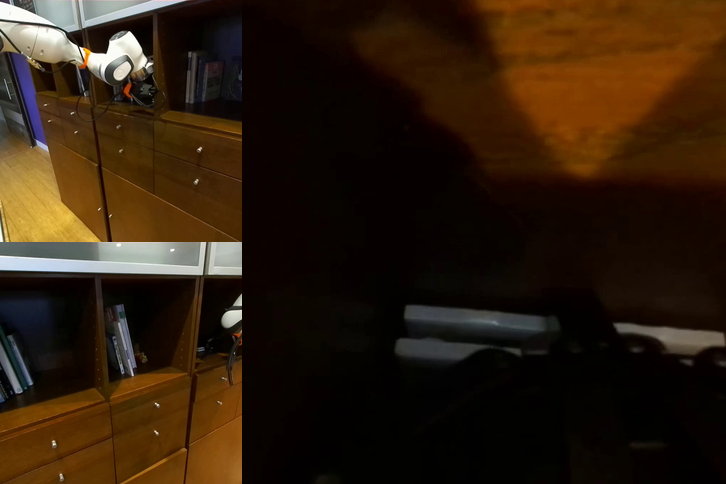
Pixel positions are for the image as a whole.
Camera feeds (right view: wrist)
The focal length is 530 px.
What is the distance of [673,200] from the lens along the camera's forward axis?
113mm

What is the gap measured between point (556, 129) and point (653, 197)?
0.093ft

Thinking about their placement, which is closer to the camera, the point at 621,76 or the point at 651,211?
the point at 621,76

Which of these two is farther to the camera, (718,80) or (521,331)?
(521,331)

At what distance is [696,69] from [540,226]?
0.158 feet

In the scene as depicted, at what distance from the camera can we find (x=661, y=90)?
91 mm

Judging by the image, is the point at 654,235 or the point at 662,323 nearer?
the point at 654,235

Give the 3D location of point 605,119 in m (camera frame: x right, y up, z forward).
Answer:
(0.022, 0.022, 0.097)

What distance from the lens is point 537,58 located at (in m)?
0.088

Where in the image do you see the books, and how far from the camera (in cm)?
(474, 322), 14.8 cm

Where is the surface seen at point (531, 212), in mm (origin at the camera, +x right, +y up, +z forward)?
(11, 7, 119)

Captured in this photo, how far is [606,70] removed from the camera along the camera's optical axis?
0.089 meters

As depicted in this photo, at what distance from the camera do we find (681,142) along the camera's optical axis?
0.328ft

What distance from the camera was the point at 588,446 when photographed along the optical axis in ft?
0.265

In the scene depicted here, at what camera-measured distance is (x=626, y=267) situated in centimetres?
13.3

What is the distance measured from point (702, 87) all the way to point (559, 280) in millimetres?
64

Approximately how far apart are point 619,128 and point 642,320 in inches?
2.89

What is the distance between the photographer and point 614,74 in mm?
89
